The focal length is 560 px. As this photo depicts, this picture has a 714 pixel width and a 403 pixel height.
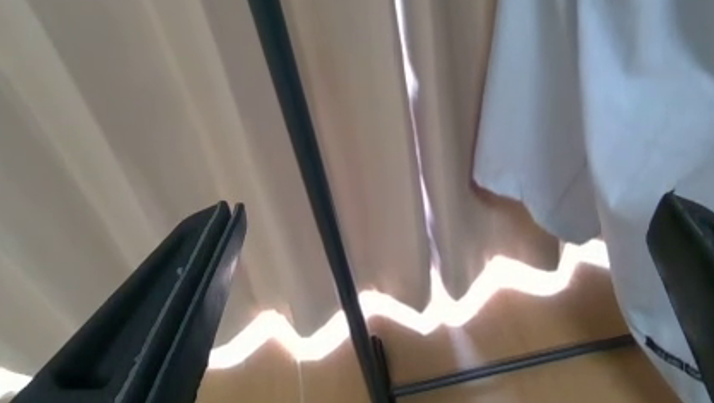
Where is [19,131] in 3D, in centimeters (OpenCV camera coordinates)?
(-36.8, -7.6, 64.5)

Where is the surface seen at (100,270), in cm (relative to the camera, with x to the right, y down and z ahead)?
(-35.2, 9.6, 79.0)

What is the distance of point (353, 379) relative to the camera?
920 mm

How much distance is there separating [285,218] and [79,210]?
255 millimetres

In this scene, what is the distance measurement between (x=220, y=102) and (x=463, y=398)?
570 millimetres

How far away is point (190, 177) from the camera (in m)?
0.716

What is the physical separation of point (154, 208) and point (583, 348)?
0.679 meters

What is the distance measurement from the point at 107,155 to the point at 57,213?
11.4 centimetres

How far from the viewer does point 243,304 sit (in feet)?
3.009

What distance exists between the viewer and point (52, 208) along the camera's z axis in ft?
2.344

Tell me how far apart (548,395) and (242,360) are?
524 millimetres

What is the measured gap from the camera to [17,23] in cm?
57.7

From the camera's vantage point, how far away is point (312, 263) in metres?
0.866

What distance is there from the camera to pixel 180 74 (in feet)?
2.078

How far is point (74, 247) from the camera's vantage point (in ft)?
2.494

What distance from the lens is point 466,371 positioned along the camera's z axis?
2.890 ft

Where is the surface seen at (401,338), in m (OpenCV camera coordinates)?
(0.079, 0.240, 0.959)

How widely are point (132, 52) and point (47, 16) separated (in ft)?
0.259
